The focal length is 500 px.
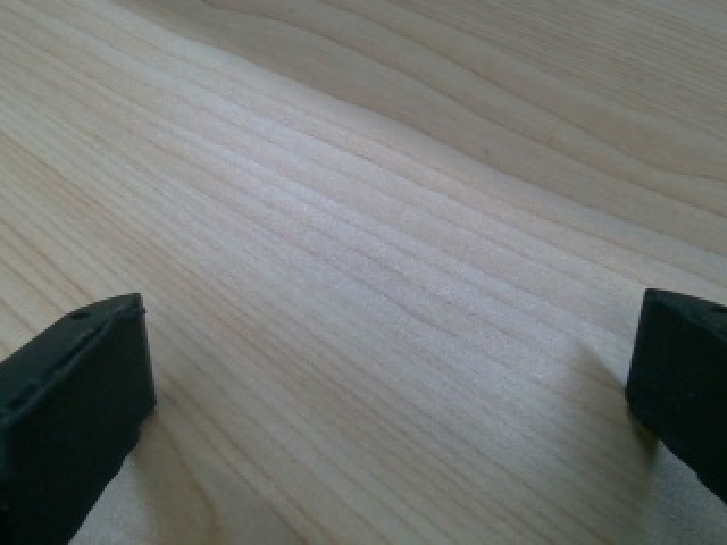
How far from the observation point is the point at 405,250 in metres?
0.11

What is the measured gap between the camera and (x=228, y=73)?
0.443 ft

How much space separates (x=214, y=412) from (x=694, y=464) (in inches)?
3.14

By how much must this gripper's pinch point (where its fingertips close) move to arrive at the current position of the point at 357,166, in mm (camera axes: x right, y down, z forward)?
(-6, -33, 9)

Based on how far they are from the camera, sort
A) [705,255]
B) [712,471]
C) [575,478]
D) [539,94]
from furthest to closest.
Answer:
[539,94], [705,255], [575,478], [712,471]

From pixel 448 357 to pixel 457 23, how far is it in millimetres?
103

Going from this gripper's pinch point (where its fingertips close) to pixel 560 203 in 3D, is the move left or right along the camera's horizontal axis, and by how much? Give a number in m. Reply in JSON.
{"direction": "right", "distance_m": 0.042}

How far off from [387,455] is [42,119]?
0.394 feet

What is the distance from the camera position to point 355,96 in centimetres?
13.3

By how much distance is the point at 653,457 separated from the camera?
9.4 centimetres

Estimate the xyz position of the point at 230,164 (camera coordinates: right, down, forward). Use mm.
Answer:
(-33, -27, 121)

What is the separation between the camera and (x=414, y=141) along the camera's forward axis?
0.415 feet

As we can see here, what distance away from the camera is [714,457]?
7.0cm

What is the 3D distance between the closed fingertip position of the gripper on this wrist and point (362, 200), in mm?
25

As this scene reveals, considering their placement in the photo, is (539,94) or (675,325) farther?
(539,94)

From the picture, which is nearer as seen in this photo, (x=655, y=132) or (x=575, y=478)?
(x=575, y=478)

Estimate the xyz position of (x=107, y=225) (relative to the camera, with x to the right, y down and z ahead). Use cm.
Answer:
(-5.9, -1.1, 11.1)

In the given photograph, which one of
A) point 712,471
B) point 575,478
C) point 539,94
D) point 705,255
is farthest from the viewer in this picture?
point 539,94

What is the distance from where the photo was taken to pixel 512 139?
5.04 inches

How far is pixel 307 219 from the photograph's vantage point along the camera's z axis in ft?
0.38

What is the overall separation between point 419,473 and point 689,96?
125 millimetres

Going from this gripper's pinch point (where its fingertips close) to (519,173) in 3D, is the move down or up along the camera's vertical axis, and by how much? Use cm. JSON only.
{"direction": "up", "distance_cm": 3.1}

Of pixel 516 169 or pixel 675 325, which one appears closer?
pixel 675 325

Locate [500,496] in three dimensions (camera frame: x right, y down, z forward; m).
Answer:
(0.025, 0.041, 0.090)

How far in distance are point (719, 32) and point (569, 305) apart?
10.8 centimetres

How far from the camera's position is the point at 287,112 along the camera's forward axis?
12.9 cm
